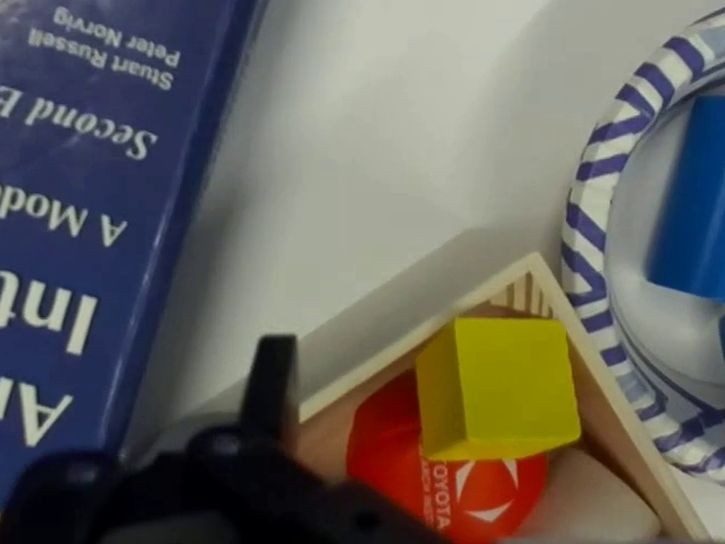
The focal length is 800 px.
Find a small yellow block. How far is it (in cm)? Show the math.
Position in the image: (499, 412)
Edges: (417, 394), (572, 380)
Size in the image = sqrt((572 - 417)^2 + (394 - 380)^2) = 156 px
Physical size ≈ 4.2 cm
Distance = focal length * physical size / size in the image = 800 * 4.2 / 156 = 21.5 cm
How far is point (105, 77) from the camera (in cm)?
20.4
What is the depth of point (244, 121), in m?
0.259
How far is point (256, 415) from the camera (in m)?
0.125
